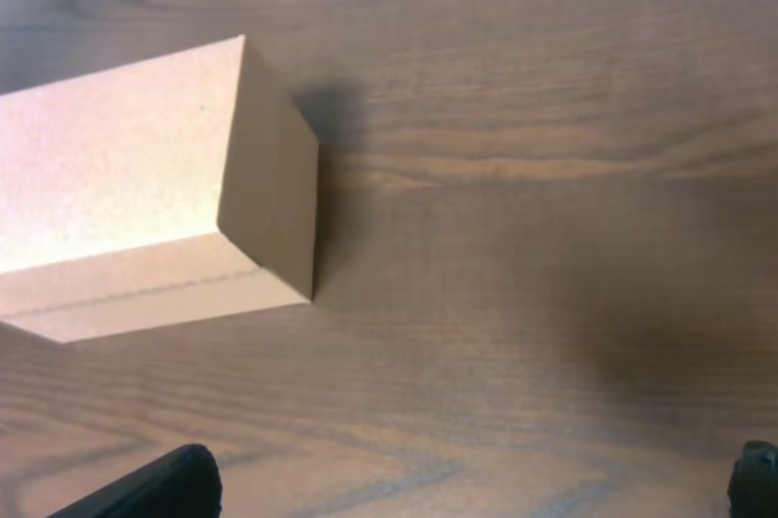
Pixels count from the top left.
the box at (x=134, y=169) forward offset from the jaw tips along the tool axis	8.1 inches
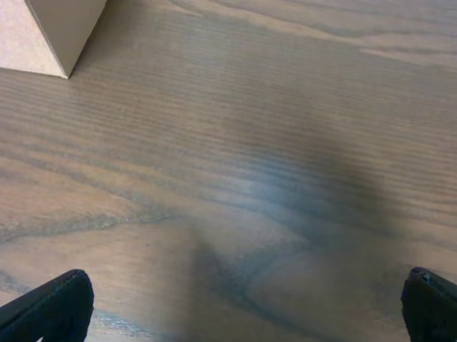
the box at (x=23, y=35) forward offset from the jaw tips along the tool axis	6.0 inches
